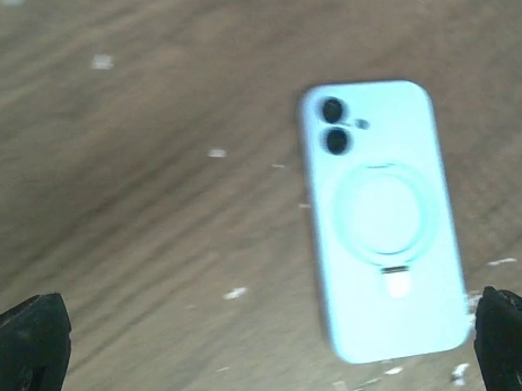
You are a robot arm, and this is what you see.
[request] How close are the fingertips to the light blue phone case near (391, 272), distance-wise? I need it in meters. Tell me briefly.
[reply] The separation between the fingertips and the light blue phone case near (391, 272) measures 0.159 meters.
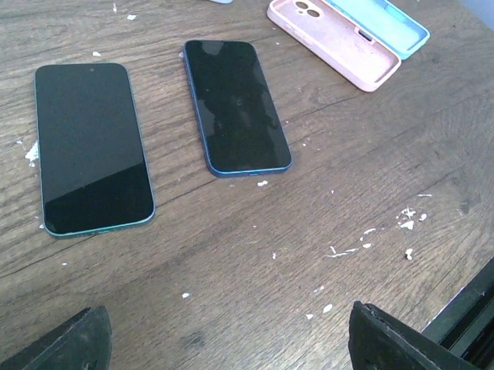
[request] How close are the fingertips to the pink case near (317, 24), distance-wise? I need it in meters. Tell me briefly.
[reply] The separation between the fingertips and the pink case near (317, 24) measures 0.388 meters.
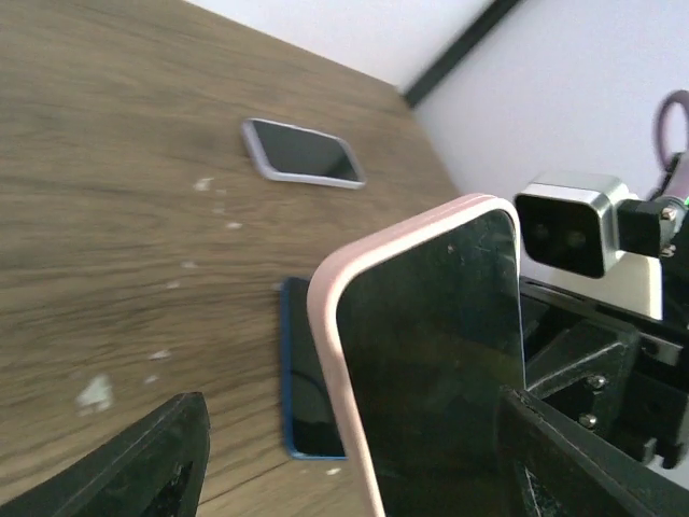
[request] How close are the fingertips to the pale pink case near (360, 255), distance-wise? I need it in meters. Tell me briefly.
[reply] The separation between the fingertips and the pale pink case near (360, 255) measures 0.038 meters.
